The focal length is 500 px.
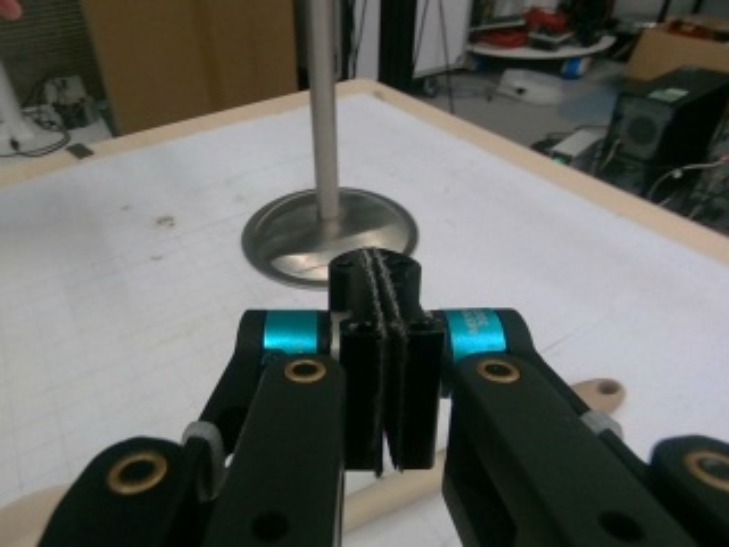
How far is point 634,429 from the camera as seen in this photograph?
278 millimetres

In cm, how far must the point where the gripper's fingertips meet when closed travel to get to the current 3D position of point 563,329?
26.1

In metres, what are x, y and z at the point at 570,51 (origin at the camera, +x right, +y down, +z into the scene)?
(1.064, -1.155, 2.669)

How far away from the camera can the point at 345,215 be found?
1.410 ft

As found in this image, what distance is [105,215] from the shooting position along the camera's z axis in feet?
1.457

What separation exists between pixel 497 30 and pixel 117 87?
201.7cm

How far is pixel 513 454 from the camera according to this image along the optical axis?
55 mm

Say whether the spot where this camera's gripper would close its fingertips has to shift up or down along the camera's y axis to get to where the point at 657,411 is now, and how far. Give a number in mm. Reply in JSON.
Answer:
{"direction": "down", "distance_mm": 70}

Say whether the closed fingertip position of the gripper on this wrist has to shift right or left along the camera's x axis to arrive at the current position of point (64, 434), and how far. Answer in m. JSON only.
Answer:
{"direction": "left", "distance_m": 0.168}

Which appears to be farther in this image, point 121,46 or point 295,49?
point 295,49

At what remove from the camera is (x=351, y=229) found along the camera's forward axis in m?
0.416

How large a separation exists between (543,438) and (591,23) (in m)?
3.355

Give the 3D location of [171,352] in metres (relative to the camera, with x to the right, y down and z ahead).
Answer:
(-0.126, 0.052, 0.314)

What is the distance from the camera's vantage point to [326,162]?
37.6 centimetres

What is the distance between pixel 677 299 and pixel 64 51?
2588 mm

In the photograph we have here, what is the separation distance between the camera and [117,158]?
0.538 metres

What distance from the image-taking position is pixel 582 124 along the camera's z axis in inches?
89.83

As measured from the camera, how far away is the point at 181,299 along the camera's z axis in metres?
0.353

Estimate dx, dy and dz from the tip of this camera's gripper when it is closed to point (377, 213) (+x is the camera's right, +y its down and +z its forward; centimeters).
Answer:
(1.2, -5.9, 32.3)

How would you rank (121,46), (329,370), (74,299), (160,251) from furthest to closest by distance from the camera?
(121,46)
(160,251)
(74,299)
(329,370)

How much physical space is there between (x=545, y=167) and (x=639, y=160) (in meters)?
1.256

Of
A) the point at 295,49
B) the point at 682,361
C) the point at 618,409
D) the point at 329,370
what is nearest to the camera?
the point at 329,370

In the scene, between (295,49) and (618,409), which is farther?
(295,49)

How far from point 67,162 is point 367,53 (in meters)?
1.621

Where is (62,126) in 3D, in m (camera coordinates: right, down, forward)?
(-1.276, -0.622, 1.975)

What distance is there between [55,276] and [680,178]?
172.5 cm
